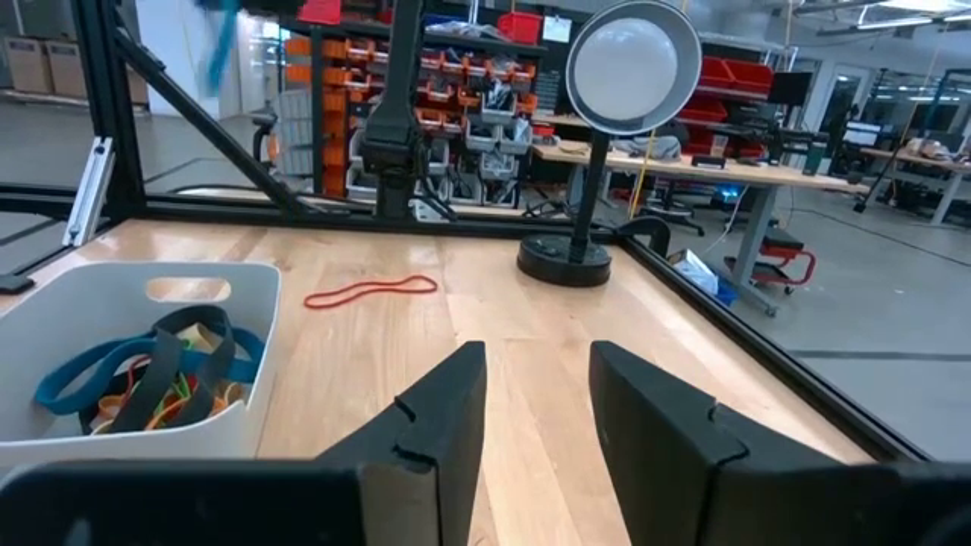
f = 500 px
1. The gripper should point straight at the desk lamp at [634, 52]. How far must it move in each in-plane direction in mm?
right 124; up 89
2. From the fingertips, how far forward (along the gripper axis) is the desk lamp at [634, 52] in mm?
402
